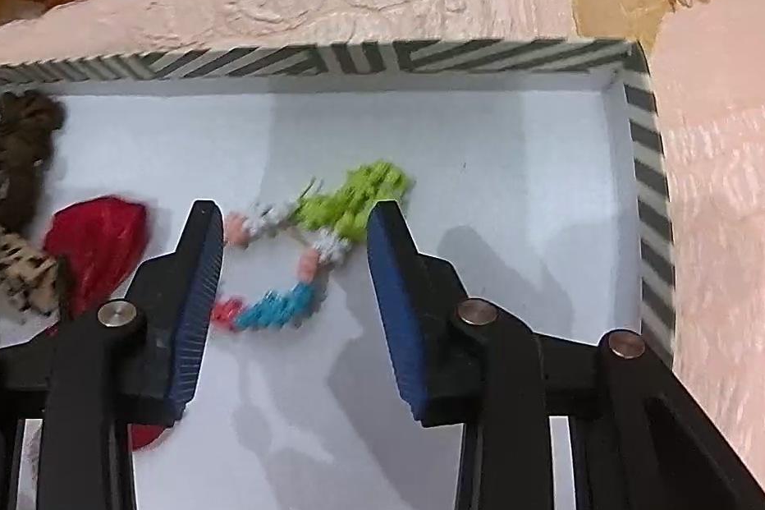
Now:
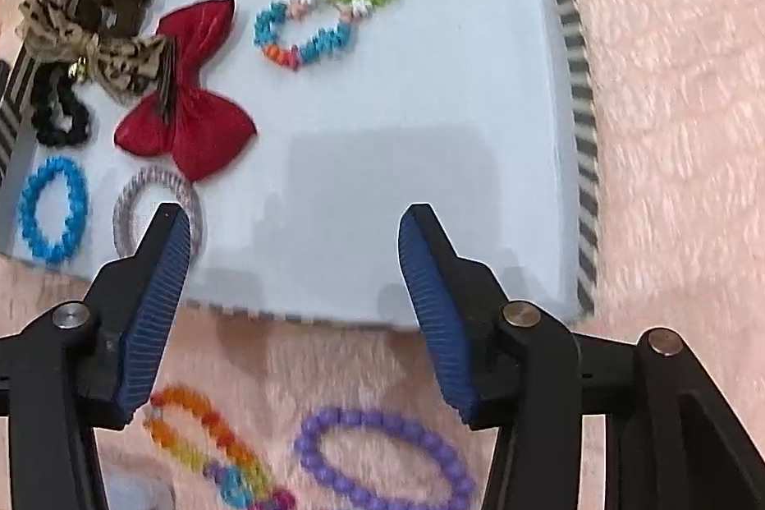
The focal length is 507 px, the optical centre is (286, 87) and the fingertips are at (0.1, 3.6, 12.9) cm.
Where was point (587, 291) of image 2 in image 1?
out of view
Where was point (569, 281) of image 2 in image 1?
out of view
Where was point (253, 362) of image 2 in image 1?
out of view
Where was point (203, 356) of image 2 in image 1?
out of view
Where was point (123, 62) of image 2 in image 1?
[14, 271]
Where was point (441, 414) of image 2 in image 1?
out of view
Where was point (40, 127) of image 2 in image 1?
out of view
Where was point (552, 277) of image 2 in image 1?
out of view
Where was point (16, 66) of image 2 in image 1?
out of view
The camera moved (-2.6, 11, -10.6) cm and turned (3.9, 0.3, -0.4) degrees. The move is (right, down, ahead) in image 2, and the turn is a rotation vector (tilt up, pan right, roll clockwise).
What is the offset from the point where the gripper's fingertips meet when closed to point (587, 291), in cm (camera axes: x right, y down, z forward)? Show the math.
In image 1: out of view, so can't triangulate
Estimated depth ~ 14.7 cm
Right of the camera ~ 10.7 cm
Down from the camera ~ 7.3 cm
Offset = (right, down, depth) - fingertips = (10.7, 7.3, 14.7) - (0.1, 3.6, 12.9) = (10.6, 3.7, 1.8) cm
Between the fingers? no
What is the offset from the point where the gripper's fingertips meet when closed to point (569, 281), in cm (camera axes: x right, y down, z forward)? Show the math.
In image 1: out of view, so can't triangulate
Estimated depth ~ 17.0 cm
Right of the camera ~ 11.3 cm
Down from the camera ~ 7.8 cm
Offset = (right, down, depth) - fingertips = (11.3, 7.8, 17.0) - (0.1, 3.6, 12.9) = (11.2, 4.2, 4.1) cm
Between the fingers? no
